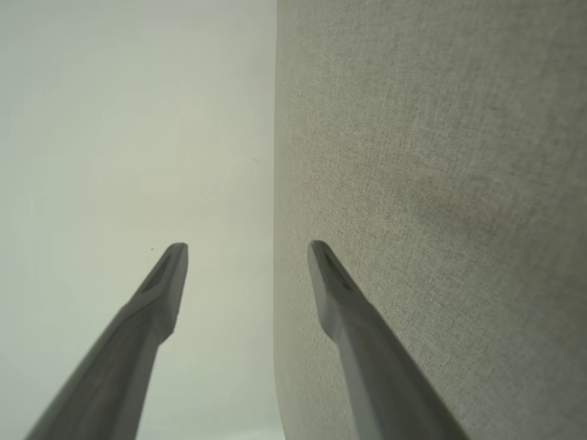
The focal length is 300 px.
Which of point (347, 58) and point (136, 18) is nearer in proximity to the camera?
point (347, 58)

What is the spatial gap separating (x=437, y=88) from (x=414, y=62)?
0.02 m

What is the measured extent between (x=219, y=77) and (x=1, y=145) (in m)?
0.35

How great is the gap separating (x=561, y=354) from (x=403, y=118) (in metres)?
0.11

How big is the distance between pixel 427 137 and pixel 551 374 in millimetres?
99

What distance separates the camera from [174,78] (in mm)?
480

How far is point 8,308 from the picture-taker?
0.47 m

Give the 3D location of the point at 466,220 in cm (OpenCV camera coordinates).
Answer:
(6.8, 0.1, 12.5)

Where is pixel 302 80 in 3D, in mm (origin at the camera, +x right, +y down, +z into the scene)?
(8, -125, 281)

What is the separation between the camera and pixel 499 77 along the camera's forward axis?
0.11m

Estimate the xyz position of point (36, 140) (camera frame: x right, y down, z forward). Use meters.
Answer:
(-0.398, -0.126, 0.429)

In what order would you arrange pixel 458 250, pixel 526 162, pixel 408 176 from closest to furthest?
pixel 526 162
pixel 458 250
pixel 408 176

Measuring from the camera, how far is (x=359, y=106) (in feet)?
0.61

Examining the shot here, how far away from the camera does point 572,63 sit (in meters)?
0.09

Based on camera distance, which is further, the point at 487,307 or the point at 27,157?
the point at 27,157

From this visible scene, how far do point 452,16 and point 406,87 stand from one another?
3.2cm

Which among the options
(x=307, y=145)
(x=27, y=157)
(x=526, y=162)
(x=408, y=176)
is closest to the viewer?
(x=526, y=162)

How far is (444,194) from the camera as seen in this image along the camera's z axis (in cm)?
13.4

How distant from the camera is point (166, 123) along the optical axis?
19.06 inches

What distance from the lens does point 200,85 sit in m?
0.49

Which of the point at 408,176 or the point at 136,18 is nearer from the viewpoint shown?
the point at 408,176

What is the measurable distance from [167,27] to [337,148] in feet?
1.39

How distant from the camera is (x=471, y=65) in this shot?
119 millimetres
